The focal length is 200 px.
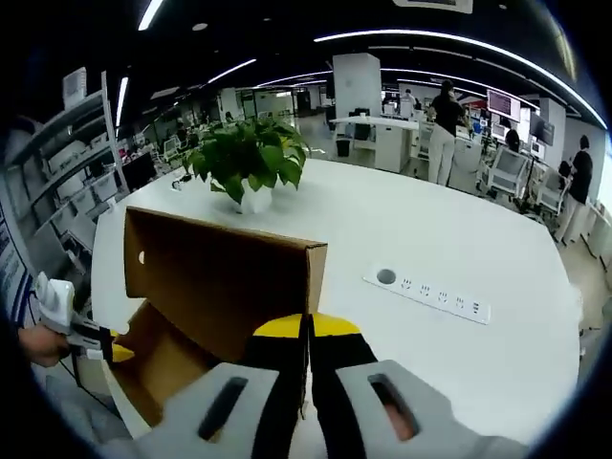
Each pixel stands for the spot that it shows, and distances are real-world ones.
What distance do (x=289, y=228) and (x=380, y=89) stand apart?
18.505 ft

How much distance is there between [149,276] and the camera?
0.801ft

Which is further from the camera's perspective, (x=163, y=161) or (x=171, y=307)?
(x=163, y=161)

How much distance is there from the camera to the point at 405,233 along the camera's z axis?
47.7cm

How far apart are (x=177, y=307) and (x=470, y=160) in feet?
9.613

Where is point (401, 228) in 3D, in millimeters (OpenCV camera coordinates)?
(252, 6, 500)

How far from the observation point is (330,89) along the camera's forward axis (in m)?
4.721

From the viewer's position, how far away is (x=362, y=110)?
4.228m

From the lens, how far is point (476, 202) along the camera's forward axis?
576 millimetres

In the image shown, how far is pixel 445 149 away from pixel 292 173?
89.70 inches

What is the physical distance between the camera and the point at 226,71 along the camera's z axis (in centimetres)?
402.9

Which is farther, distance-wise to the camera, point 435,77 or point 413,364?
point 435,77

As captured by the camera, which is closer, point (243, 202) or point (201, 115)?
point (243, 202)

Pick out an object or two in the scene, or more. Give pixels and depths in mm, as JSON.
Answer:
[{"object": "potted plant", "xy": [251, 158], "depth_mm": 488}]

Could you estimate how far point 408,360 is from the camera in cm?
22.9

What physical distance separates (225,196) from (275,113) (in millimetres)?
5896

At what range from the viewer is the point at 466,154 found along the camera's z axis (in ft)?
6.021

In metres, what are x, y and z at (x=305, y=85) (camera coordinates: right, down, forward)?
(-0.045, -4.124, 4.885)
